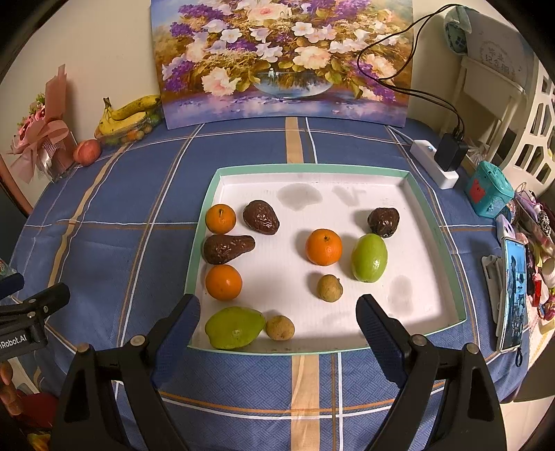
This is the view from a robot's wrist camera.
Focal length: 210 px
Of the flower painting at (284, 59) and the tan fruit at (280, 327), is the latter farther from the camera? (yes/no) No.
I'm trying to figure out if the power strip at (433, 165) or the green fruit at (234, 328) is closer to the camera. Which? green fruit
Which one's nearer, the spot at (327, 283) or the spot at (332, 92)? spot at (327, 283)
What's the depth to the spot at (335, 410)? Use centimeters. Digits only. 14.3
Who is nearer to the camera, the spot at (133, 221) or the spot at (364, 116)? spot at (133, 221)
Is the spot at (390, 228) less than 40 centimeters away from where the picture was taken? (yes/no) Yes.
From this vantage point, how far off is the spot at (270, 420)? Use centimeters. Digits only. 14.0
